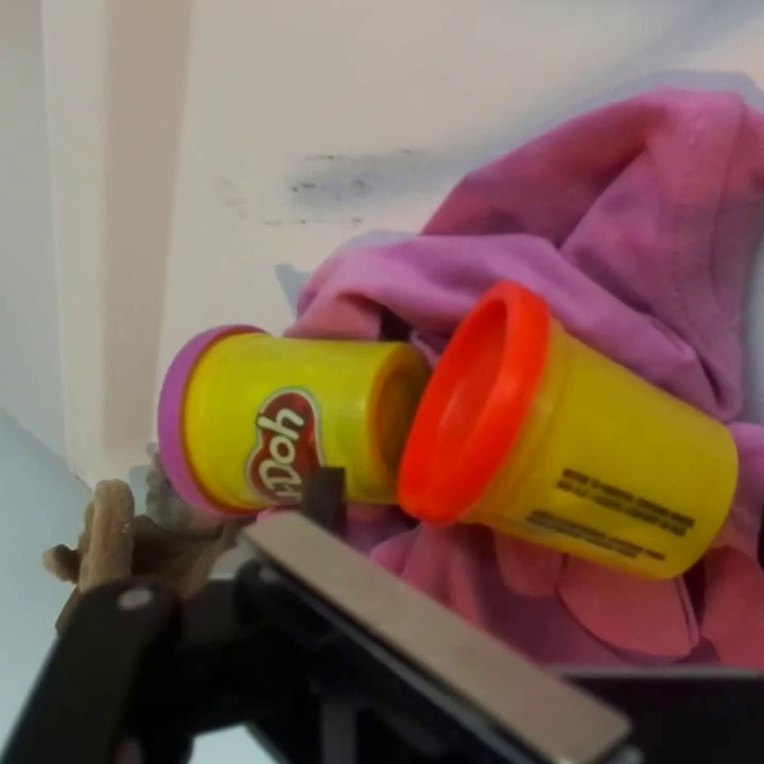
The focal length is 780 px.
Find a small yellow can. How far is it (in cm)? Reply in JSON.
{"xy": [560, 454], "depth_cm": 13.5}
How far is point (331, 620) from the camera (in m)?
0.10
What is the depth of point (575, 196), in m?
0.16
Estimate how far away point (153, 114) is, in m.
0.21
